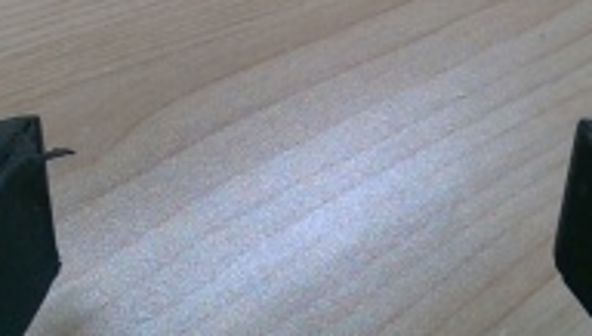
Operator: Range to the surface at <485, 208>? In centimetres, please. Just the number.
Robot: 15.1
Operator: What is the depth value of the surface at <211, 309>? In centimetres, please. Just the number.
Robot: 12.6
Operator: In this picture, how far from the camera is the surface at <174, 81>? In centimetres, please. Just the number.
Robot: 15.1
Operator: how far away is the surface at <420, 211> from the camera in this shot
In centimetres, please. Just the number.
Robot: 14.7
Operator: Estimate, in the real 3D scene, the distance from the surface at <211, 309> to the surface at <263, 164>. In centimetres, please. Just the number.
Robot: 3.4
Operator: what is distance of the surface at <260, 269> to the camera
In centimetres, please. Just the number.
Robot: 13.3
